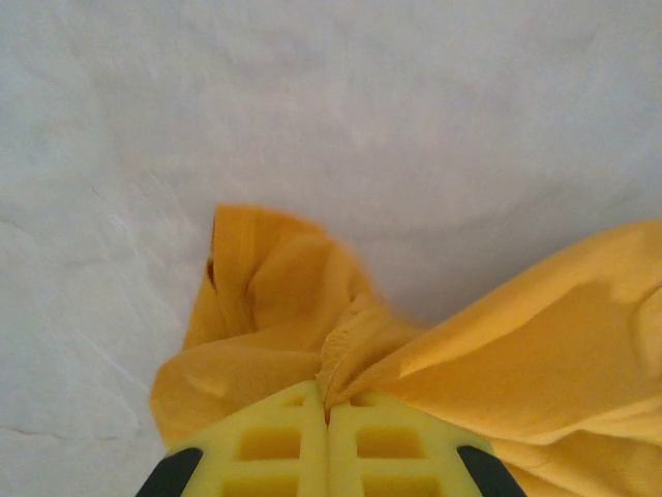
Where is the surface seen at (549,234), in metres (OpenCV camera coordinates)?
(0.157, -0.011, 0.281)

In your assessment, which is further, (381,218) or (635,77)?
(635,77)

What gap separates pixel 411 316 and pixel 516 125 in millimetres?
166

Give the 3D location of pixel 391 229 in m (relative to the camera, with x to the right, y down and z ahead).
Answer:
(0.042, -0.013, 0.255)

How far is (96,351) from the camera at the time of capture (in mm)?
204

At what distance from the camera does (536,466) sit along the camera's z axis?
0.672ft

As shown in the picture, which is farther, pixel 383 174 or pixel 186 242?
pixel 383 174

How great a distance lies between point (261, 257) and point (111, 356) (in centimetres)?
9.1

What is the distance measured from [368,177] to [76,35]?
0.638 ft

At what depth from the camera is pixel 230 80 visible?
0.833 feet

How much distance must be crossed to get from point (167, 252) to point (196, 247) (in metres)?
0.015

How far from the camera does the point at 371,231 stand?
0.252 m

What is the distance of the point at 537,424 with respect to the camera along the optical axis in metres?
0.200

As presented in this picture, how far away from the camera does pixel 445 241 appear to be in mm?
262

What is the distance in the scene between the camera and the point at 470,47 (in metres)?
0.303

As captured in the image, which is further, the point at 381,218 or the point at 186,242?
the point at 381,218

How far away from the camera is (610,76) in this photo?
32.9cm

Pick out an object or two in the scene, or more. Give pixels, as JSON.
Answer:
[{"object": "t-shirt", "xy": [434, 342]}]
